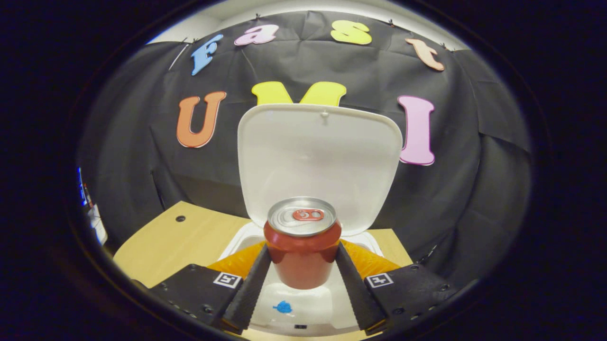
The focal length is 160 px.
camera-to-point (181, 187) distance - 64.7 centimetres.
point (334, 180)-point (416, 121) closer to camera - Point (334, 180).
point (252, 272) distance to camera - 7.7 centimetres.
